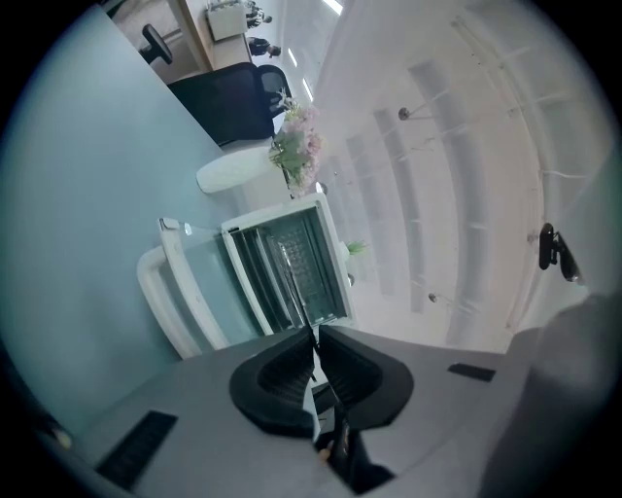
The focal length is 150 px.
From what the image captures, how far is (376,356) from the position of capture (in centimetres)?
6.1

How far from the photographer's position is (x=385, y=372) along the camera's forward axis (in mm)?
49

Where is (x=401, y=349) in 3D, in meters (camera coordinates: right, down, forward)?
(0.047, 0.051, 0.063)

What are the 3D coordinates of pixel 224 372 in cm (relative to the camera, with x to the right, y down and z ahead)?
(-3.9, 5.3, 4.9)

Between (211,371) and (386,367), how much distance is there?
0.257 ft

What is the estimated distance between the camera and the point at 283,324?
43.3cm

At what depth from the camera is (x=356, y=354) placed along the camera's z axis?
67 mm

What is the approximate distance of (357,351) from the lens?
0.068 meters

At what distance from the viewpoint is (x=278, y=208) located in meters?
0.313

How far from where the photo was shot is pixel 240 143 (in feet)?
2.130

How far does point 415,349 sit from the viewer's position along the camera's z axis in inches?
2.36

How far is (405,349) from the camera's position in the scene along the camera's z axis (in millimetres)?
62

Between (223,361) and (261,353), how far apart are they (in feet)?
0.066

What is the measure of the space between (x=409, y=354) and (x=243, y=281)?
1.104 feet

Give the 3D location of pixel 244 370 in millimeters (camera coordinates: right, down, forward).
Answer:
(-31, 52, 52)
